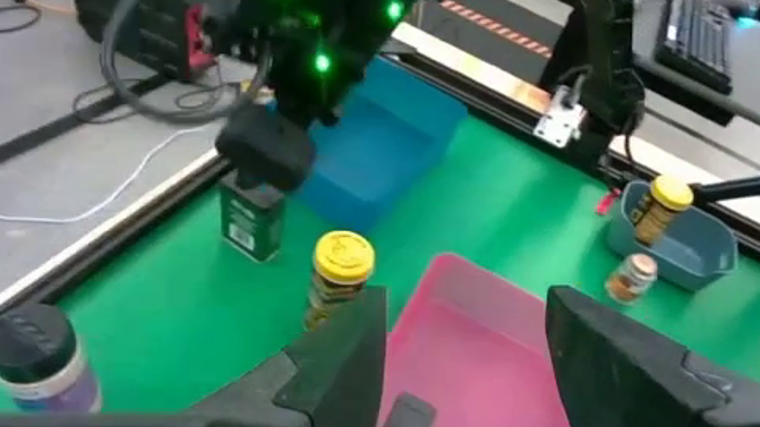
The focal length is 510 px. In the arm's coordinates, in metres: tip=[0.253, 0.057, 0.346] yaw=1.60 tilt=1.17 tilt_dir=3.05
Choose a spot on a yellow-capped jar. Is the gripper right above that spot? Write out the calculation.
Yellow-capped jar: pixel (338, 275)
Spot straight below the gripper: below the picture
Offset right in the picture: about -0.012 m
Offset up in the picture: about 0.197 m
Picture right, in the arm's axes = (cos(yaw), sin(yaw)) = (cos(1.60), sin(1.60)) = (-0.029, 1.000)
Picture up, in the arm's axes = (-sin(yaw), cos(yaw)) = (-1.000, -0.029)
Move = offset right * picture right + offset up * picture up = -0.012 * (-0.029, 1.000) + 0.197 * (-1.000, -0.029) = (-0.197, -0.018) m
New position = tip + move = (0.253, 0.057) + (-0.197, -0.018) = (0.056, 0.039) m
Length of the move = sqrt((-0.197)^2 + (-0.018)^2) = 0.198 m
Lined up (within 0.02 m)? 0.198 >= 0.02, so no
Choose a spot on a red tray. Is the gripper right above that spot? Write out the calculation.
Red tray: pixel (489, 347)
Spot straight below the gripper: below the picture
Offset right in the picture: about 0.156 m
Offset up in the picture: about 0.220 m
Picture right, in the arm's axes = (cos(yaw), sin(yaw)) = (cos(1.60), sin(1.60)) = (-0.029, 1.000)
Picture up, in the arm's axes = (-sin(yaw), cos(yaw)) = (-1.000, -0.029)
Move = offset right * picture right + offset up * picture up = 0.156 * (-0.029, 1.000) + 0.220 * (-1.000, -0.029) = (-0.225, 0.150) m
New position = tip + move = (0.253, 0.057) + (-0.225, 0.150) = (0.028, 0.207) m
Length of the move = sqrt((-0.225)^2 + 0.150^2) = 0.270 m
Lined up (within 0.02 m)? 0.270 >= 0.02, so no
